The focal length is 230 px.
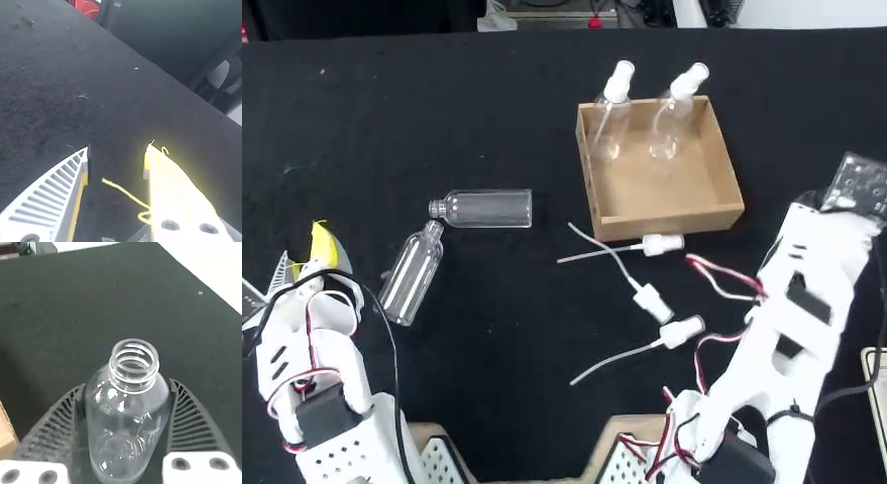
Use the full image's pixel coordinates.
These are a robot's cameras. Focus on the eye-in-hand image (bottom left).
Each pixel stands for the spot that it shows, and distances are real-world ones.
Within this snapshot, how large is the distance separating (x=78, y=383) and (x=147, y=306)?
167 millimetres

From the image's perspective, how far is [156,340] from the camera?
311 mm

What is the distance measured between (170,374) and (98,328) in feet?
0.38

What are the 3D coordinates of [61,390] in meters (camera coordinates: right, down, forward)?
(-0.064, 0.029, 0.248)

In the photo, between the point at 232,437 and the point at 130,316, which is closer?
the point at 232,437

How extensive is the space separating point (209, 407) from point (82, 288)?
24.7 centimetres

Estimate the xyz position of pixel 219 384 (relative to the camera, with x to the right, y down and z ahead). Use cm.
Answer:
(12.3, 2.7, 28.3)

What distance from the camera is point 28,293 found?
0.33 meters

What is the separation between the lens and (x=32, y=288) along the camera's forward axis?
0.34 m

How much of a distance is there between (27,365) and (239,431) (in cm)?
24.6

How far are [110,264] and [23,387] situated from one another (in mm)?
267

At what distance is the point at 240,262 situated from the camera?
0.42 meters

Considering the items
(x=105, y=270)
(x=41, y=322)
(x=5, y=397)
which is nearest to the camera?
(x=5, y=397)

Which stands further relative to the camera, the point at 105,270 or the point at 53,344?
the point at 105,270

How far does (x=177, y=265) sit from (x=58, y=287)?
0.749 ft

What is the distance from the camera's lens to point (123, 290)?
36.4cm

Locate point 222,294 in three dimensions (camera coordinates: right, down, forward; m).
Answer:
(0.183, -0.123, 0.409)

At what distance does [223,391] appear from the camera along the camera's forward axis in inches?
10.92

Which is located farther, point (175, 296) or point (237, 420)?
point (175, 296)

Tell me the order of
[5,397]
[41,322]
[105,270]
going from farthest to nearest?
[105,270] → [41,322] → [5,397]

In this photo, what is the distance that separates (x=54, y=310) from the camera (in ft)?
1.04

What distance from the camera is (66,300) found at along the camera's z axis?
0.33 metres

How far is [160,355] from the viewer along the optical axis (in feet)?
0.97
